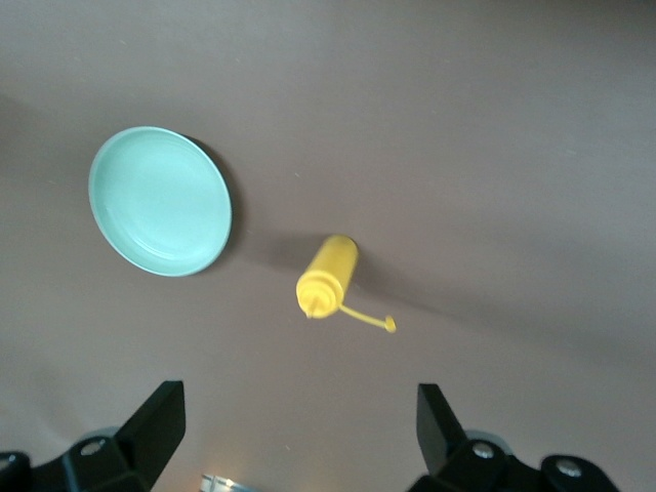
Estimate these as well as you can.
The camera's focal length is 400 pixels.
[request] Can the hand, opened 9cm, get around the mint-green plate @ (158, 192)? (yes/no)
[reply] no
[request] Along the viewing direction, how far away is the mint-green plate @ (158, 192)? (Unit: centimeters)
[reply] Depth: 53.2cm.
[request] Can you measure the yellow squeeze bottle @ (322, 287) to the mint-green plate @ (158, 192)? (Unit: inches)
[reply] Around 11.6in.
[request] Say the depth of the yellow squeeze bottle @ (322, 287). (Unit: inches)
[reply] I'd estimate 14.9in.
